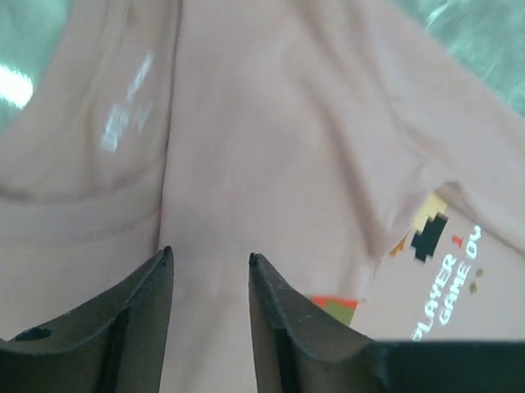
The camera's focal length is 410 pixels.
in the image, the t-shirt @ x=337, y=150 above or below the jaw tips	above
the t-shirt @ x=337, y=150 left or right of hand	right
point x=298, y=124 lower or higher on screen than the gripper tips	higher
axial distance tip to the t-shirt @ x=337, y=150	11.8 cm
